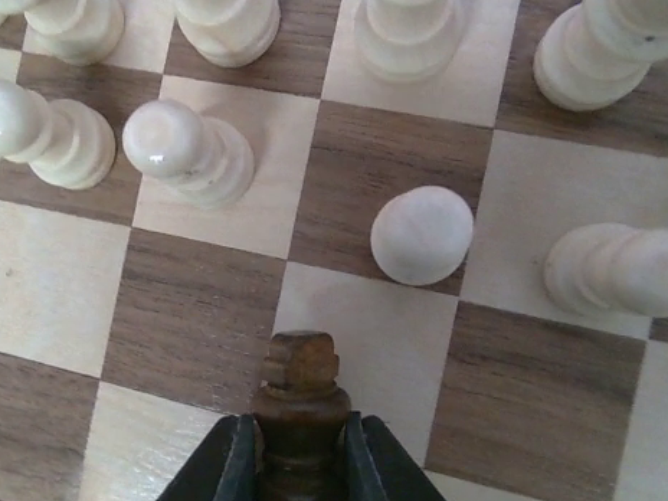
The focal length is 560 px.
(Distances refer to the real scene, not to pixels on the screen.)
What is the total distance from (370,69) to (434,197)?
36 millimetres

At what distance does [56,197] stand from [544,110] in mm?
91

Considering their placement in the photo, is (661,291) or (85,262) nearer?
(661,291)

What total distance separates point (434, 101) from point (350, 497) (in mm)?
67

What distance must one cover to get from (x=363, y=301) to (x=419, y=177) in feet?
0.078

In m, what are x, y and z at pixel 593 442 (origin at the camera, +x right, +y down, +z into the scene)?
(0.043, 0.032, 0.096)

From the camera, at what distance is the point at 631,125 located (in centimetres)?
9.7

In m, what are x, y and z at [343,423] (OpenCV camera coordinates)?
(0.001, 0.028, 0.091)

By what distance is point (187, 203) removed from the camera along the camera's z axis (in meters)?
0.102

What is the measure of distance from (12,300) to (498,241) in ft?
0.302

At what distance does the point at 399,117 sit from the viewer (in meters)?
0.100

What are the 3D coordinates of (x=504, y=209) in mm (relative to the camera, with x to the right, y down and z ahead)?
(29, -7, 98)

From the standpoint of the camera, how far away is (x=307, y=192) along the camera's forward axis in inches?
3.98

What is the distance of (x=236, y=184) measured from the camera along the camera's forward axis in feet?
0.318

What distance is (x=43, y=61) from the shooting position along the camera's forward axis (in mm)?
106

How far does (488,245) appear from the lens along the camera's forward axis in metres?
0.098

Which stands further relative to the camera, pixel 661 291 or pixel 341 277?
pixel 341 277

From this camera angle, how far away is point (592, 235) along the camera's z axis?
0.291 feet

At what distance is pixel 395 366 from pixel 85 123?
0.227 feet

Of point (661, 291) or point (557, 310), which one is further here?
point (557, 310)

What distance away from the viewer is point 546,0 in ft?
0.322
